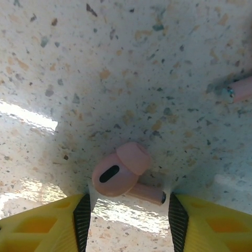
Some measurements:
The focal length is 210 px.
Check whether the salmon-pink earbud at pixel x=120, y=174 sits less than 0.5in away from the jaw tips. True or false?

false

